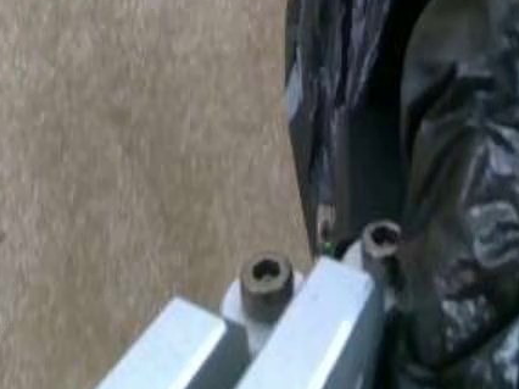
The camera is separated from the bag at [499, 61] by 7.5 cm.
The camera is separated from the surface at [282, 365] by 7.7 cm.
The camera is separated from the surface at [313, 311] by 8.4 cm.
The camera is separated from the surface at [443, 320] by 7.9 cm.
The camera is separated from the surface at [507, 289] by 7.7 cm.
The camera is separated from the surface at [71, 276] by 37.7 cm.
